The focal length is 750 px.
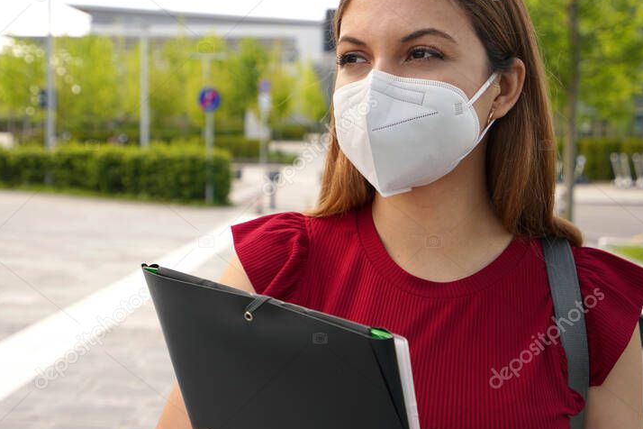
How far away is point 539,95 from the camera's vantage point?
149 cm

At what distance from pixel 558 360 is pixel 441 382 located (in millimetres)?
202

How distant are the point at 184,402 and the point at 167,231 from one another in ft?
37.8

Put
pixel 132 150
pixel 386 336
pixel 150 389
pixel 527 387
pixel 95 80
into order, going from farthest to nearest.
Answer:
pixel 95 80 > pixel 132 150 > pixel 150 389 > pixel 527 387 > pixel 386 336

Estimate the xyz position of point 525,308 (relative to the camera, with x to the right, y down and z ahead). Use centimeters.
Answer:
(35, 16, 132)

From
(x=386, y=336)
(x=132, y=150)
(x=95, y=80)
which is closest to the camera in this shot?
(x=386, y=336)

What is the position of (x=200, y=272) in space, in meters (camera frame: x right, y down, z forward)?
(-1.38, 0.66, 8.48)

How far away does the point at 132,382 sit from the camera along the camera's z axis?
5.02 m

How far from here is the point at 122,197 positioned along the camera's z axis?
18115 mm

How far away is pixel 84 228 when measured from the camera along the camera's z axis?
12.4 m

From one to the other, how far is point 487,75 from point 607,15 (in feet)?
26.1

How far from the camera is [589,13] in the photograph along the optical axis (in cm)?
811

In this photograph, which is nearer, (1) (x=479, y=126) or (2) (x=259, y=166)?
(1) (x=479, y=126)

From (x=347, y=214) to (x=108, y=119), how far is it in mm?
34904

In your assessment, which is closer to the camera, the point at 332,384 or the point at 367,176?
the point at 332,384

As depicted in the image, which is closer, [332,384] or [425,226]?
[332,384]

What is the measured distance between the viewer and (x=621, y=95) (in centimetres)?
1004

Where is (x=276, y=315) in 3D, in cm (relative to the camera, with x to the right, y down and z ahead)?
(-6, 13, 94)

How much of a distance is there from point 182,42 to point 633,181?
1988cm

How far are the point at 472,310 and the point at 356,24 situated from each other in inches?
20.6

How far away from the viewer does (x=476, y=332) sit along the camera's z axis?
128 centimetres

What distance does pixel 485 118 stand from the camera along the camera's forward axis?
142 centimetres

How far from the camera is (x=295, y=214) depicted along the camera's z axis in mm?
1456
